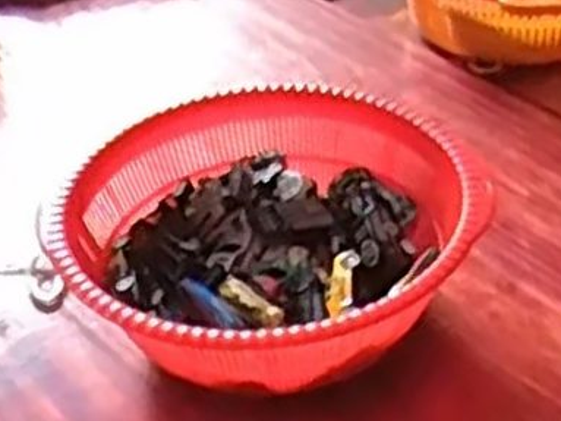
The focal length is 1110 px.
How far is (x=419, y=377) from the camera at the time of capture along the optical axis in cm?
62.6

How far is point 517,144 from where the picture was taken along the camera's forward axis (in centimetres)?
81.1

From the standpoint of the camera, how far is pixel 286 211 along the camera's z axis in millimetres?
661

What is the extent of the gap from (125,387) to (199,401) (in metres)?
0.044

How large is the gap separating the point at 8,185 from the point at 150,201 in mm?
189

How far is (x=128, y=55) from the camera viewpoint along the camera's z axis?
981mm

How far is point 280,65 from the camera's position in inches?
37.13

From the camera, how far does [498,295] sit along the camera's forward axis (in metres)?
0.677

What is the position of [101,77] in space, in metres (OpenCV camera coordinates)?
(-0.149, -0.111, 0.959)

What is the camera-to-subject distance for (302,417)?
2.016ft

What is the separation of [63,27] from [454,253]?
548mm

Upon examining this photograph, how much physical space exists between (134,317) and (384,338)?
12.7cm

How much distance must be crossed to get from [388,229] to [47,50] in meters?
0.463

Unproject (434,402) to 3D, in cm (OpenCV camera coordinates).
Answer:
(8.5, 10.7, 61.0)

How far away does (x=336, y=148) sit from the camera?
721 millimetres

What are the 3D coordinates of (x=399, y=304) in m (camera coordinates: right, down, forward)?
(0.061, 0.048, 0.567)

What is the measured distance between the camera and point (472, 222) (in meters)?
0.594
